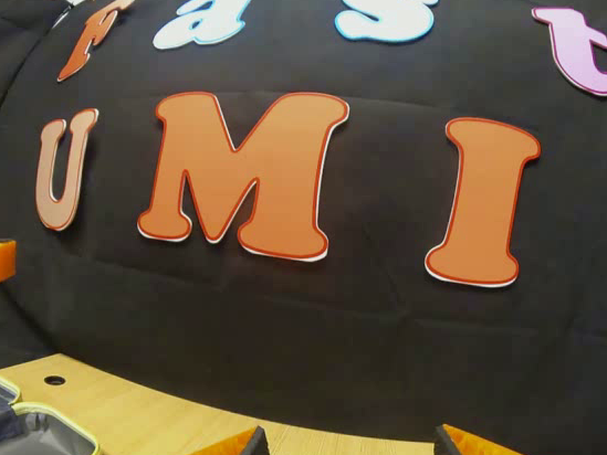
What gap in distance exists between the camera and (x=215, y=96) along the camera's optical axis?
60.0 cm

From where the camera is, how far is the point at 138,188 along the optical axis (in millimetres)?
623

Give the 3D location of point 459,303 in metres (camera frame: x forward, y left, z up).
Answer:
(0.517, -0.249, -0.133)

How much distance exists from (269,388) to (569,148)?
29.20 inches

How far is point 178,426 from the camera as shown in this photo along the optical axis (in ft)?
1.76

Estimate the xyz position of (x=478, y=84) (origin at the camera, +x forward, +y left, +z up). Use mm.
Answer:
(511, -284, 292)

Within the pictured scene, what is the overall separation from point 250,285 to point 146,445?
1.233 ft

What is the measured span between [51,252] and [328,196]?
0.66 meters

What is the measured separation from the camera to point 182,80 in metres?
0.62

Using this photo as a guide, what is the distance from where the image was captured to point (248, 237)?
578mm

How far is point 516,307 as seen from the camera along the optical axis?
0.49m

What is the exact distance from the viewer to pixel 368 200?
0.54 metres

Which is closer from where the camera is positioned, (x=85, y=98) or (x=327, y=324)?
(x=327, y=324)

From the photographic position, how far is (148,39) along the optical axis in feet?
2.14

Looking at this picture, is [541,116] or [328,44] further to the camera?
[328,44]

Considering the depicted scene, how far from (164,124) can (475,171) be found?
557 millimetres

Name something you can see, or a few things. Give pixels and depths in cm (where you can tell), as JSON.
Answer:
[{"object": "small pale yellow suitcase", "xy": [1, 437]}, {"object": "black cloth wall", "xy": [344, 332], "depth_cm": 56.0}]
